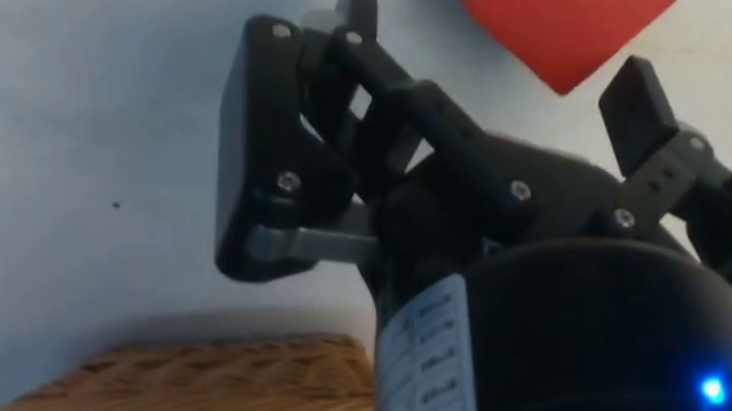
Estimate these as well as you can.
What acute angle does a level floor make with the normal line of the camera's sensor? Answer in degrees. 52°.
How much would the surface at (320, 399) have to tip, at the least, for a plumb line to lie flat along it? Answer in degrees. 24°.
